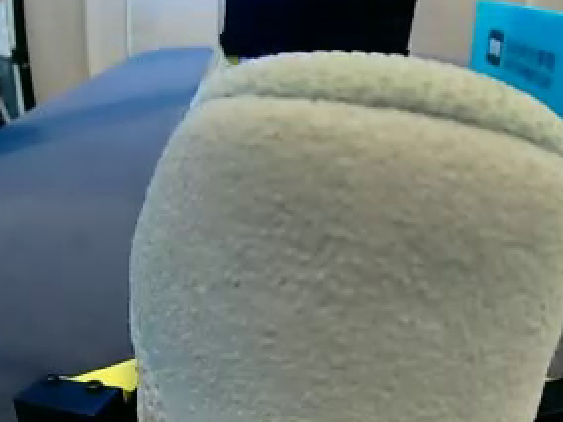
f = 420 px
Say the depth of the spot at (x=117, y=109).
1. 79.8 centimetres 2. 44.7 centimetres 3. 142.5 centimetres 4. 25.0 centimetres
2.
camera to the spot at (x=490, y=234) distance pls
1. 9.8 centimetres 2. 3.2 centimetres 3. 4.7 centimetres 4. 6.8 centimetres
3.
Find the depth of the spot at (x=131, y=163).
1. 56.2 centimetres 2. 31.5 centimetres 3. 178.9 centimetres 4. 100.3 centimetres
2.
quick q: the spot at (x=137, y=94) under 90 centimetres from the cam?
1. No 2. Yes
2.
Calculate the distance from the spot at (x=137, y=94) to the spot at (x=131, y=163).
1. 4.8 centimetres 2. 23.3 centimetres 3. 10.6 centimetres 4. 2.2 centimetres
2.
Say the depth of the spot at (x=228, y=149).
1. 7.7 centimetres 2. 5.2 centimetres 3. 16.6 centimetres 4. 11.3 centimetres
2.
